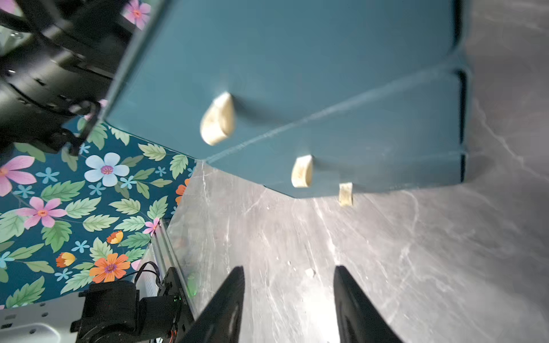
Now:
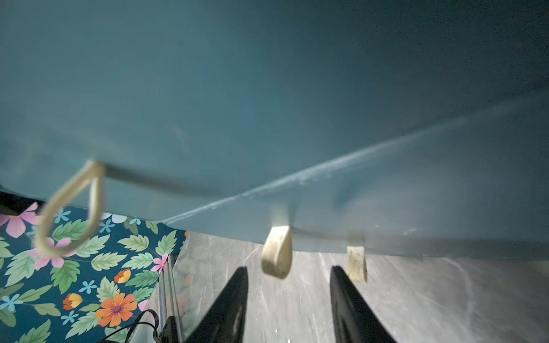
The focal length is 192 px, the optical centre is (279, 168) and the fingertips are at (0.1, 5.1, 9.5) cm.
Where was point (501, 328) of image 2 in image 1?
[431, 226]
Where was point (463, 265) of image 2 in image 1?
[414, 193]
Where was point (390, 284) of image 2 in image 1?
[366, 212]
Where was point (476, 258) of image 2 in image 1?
[423, 188]
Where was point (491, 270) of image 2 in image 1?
[430, 195]
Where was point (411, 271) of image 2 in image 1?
[380, 202]
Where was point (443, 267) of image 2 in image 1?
[402, 197]
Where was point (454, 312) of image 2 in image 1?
[406, 223]
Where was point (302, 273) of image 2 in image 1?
[299, 215]
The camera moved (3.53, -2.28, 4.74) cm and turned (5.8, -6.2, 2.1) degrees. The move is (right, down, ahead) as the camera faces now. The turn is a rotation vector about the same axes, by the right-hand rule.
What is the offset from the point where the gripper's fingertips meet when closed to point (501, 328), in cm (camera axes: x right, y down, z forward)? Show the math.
Match in image 1: (431, 226)
Lens distortion: small
Corrected for the turn = (431, 226) rotated by (-5.8, 6.2, -2.1) degrees = (478, 248)
Parallax in y = 248 − 328 = -80 px
Pixels from centre = 248 − 168 = 80 px
Depth = (focal length × move down − pixels from centre × move ahead) ÷ parallax = (192 × (-2.28) − 80 × 4.74) ÷ (-80) = (-437.76 − 379.2) ÷ (-80) = -816.96 ÷ (-80) = 10.2 cm
Right of the camera ≈ 11.8 cm
Down from the camera ≈ 8.0 cm
Offset = (right, down, depth) − fingertips = (11.8, 8.0, 10.2) − (0.1, 5.1, 9.5) = (11.7, 2.9, 0.7) cm
Would closing now pinch that exact spot? no
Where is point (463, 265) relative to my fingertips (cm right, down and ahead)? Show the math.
Match in image 1: (414, 193)
Lens distortion: small, but non-square pixels can throw off triangulation
Estimated depth ≈ 12.7 cm
Right of the camera ≈ 12.2 cm
Down from the camera ≈ 6.0 cm
Offset = (right, down, depth) − fingertips = (12.2, 6.0, 12.7) − (0.1, 5.1, 9.5) = (12.1, 0.9, 3.2) cm
Would closing now pinch that exact spot? no
